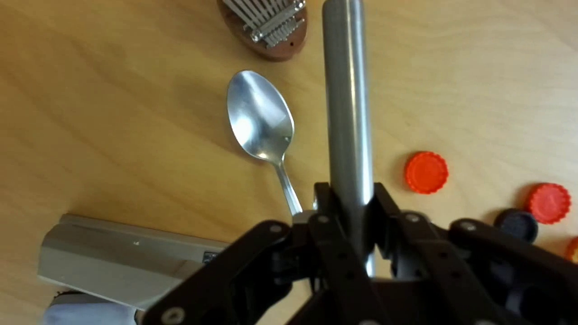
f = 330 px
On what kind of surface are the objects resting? A light brown wooden surface.
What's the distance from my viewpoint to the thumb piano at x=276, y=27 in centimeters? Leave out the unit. 21.8
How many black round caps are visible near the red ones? One black cap.
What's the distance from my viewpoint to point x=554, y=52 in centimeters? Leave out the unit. 24.1
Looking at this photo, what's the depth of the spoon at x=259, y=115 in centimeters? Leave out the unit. 22.8
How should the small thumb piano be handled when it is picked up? It should be gripped by the sides of its body so that the metal tines are not bent.
